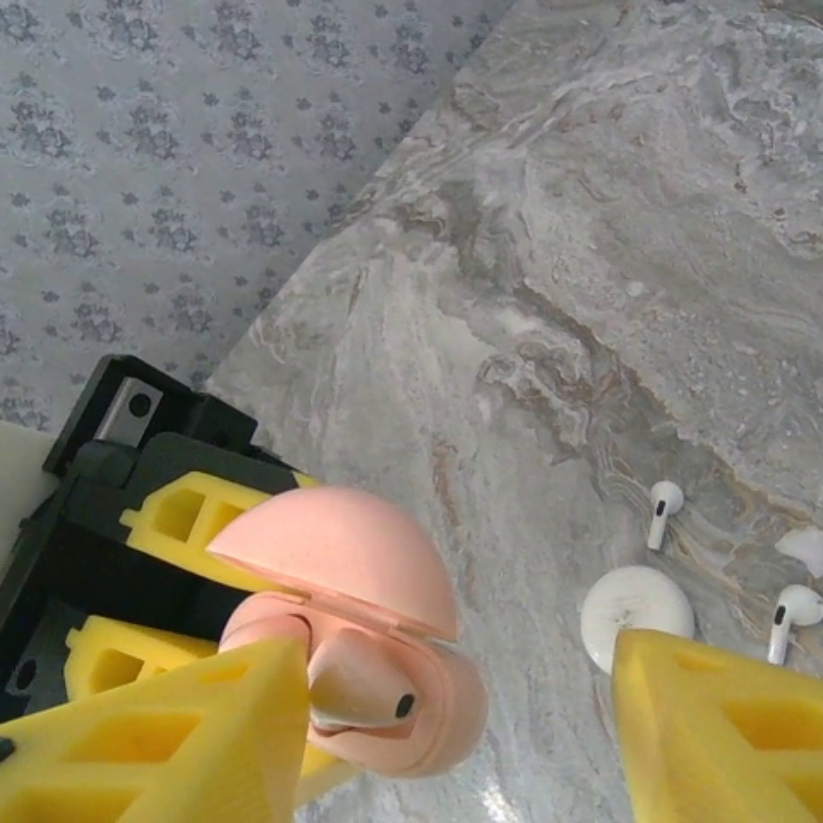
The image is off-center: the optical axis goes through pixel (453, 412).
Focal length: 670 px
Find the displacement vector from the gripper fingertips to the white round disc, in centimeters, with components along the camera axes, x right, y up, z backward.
(7.7, -5.1, -19.2)

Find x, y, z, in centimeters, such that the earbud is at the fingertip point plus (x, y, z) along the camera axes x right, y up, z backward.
(-1.5, -0.3, -0.4)

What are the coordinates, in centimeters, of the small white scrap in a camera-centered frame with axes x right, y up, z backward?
(14.6, -5.7, -27.8)

